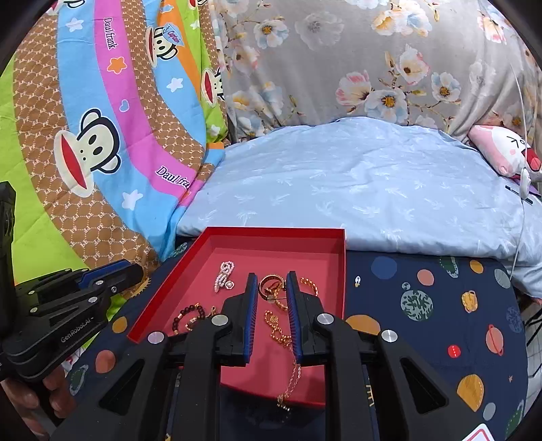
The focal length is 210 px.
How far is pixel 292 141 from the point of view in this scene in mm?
828

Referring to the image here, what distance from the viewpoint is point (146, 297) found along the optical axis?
1.009 feet

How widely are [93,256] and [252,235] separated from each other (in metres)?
0.321

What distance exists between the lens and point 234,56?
773 mm

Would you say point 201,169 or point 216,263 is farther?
point 201,169

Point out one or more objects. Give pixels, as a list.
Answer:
- gold hoop (273,285)

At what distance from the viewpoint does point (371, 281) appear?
26.9 centimetres

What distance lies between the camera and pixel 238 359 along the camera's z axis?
0.062 meters

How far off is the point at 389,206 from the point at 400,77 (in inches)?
29.99

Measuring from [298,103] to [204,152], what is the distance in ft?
1.894

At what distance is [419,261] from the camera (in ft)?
0.900

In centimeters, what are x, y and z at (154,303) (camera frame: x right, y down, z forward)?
(-16.1, 10.3, 24.3)

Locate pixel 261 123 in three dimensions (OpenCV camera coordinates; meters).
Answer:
(-0.058, -0.569, 1.039)

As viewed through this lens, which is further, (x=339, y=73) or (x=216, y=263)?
(x=339, y=73)

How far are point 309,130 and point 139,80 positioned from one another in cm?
75.5

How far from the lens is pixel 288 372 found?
0.188 meters

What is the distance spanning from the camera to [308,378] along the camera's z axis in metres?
0.178

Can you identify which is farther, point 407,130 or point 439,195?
point 407,130
